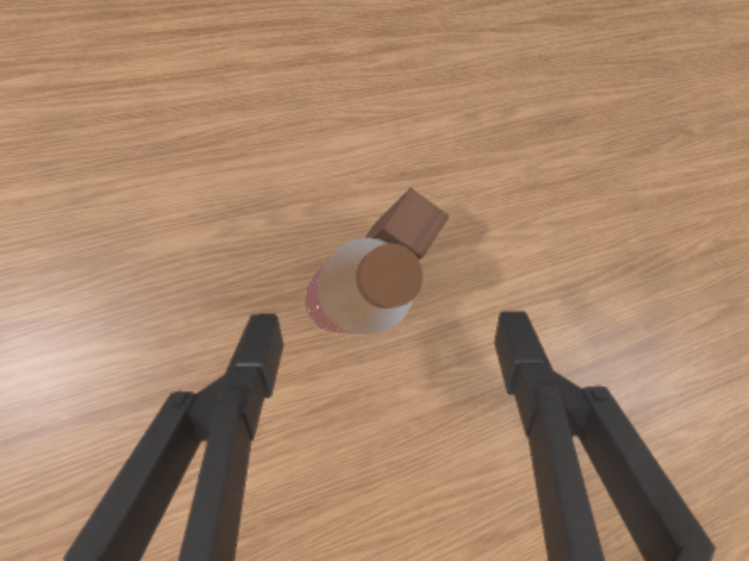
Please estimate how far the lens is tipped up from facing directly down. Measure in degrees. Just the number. 14
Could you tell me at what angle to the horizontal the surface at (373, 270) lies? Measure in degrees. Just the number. 1
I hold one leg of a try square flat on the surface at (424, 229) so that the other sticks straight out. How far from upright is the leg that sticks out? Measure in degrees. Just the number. 0
